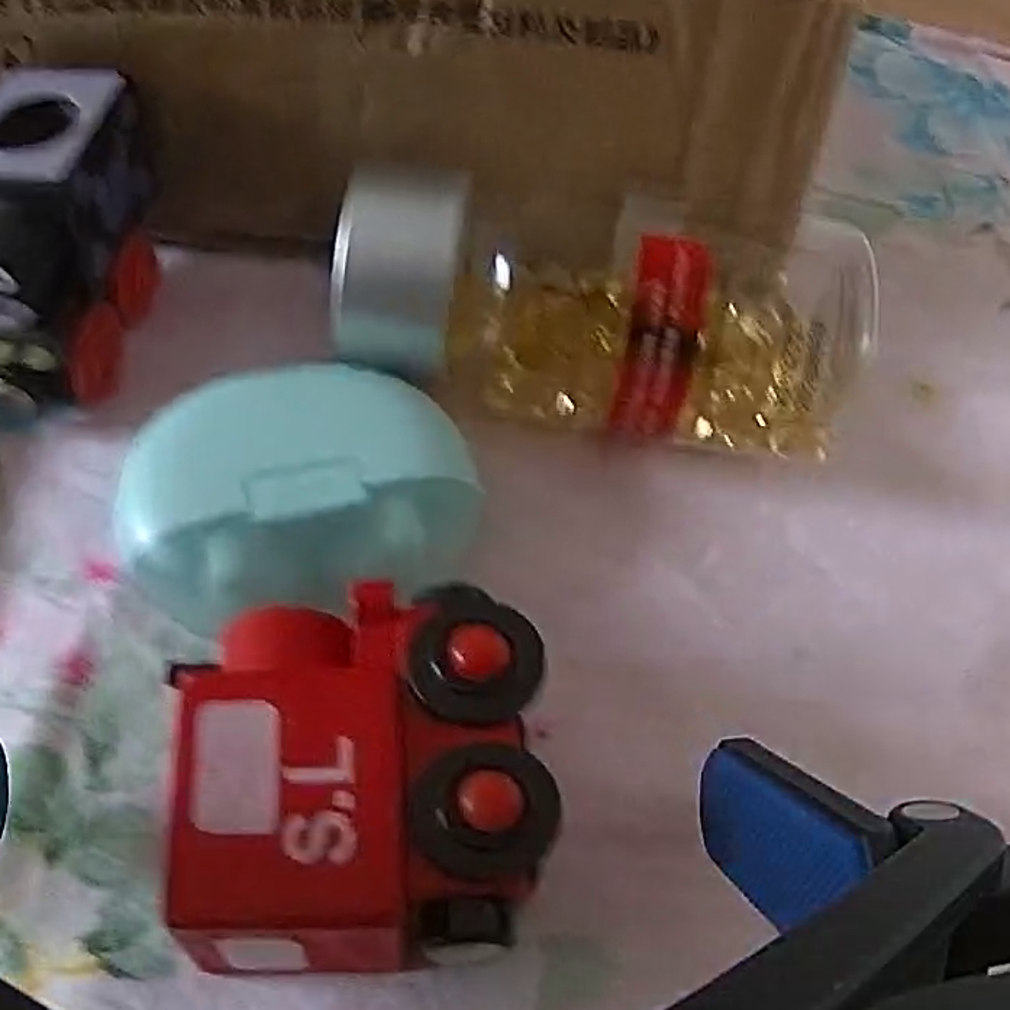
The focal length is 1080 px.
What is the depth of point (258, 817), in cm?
12.9
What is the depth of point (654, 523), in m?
0.188
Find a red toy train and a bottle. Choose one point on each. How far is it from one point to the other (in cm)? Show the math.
Red toy train: pixel (365, 815), depth ≈ 12.9 cm
Bottle: pixel (687, 338), depth ≈ 16.9 cm
Gap in the image plane ≈ 8.3 cm
Depth gap = 16.9 − 12.9 = 4.0 cm
Straight-line distance = √(gap in the image plane² + depth gap²) = √(8.3² + 4.0²) = 9.2 cm
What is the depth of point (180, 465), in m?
0.172
